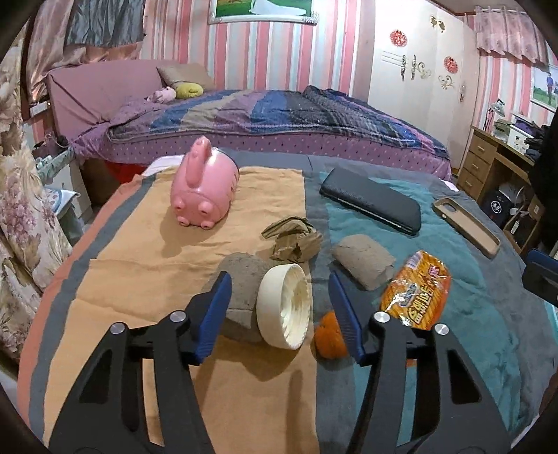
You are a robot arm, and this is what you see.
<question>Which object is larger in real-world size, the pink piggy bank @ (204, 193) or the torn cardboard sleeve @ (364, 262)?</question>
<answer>The pink piggy bank.</answer>
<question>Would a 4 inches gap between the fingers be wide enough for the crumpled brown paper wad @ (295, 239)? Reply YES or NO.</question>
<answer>YES.</answer>
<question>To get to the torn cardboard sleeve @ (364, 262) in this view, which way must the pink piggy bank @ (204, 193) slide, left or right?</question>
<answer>Right.</answer>
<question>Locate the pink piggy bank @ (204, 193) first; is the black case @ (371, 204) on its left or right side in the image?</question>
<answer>Right.</answer>
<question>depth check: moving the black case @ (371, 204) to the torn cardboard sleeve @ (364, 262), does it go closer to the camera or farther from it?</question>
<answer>Closer.</answer>
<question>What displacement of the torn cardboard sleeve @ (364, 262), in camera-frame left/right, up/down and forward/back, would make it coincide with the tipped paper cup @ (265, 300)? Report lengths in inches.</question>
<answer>Left by 3.4 inches, down by 0.4 inches, back by 2.4 inches.</answer>
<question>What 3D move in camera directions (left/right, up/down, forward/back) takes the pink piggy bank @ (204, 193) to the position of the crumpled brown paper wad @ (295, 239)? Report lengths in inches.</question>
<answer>Right by 3.5 inches, down by 1.7 inches, back by 0.3 inches.</answer>
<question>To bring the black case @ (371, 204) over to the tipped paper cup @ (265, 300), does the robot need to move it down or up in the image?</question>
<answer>Down.</answer>
